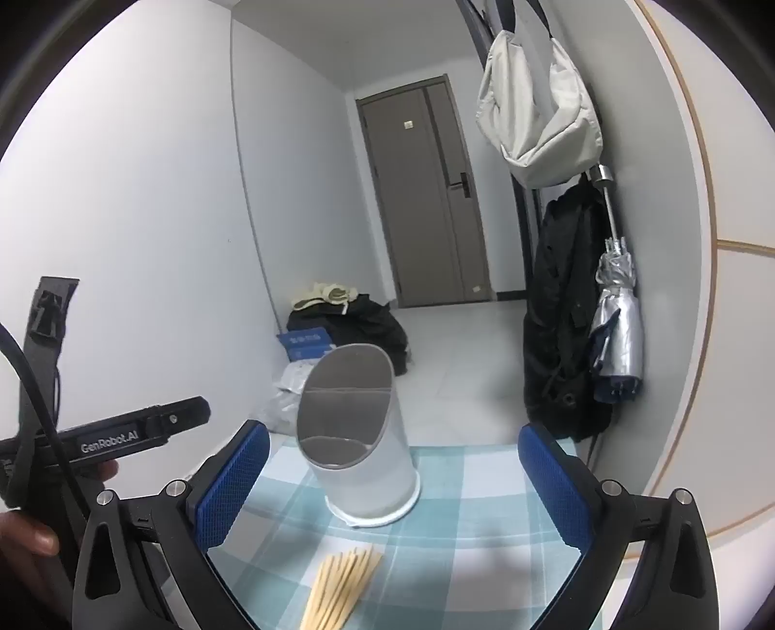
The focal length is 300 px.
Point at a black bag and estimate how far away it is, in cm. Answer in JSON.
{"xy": [367, 322], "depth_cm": 140.4}
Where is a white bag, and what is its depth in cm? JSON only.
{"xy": [545, 151], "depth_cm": 30.6}
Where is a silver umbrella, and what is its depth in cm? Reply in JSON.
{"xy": [617, 324], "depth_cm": 30.9}
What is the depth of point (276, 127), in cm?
132.1
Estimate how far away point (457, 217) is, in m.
2.27
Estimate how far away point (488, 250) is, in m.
2.29
